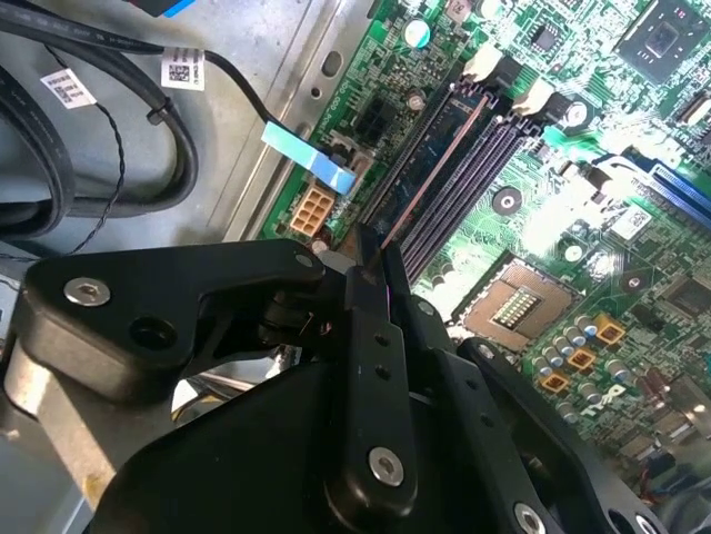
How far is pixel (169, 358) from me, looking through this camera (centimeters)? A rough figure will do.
7 cm
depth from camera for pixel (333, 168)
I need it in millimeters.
148 mm
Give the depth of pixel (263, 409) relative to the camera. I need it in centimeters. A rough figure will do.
7 cm
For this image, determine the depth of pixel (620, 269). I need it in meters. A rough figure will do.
0.19 m
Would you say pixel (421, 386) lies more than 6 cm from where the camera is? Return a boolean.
true
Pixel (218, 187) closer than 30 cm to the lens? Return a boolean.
true
